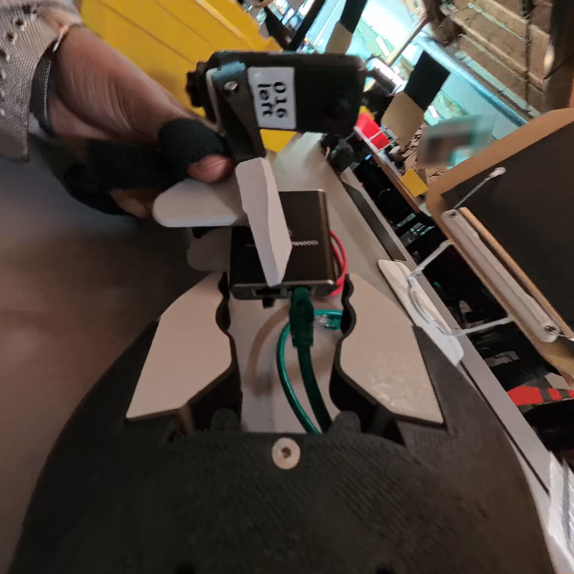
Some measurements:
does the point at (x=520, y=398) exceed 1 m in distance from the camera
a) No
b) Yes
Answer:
b
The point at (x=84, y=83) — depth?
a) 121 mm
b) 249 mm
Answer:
a
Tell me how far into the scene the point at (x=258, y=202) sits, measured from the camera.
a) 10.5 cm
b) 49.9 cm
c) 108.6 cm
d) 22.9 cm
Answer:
a
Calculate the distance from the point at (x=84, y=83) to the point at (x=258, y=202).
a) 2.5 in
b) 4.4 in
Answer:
b
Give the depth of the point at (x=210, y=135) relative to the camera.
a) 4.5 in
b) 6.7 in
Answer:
a
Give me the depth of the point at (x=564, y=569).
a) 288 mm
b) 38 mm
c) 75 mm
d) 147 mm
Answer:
a
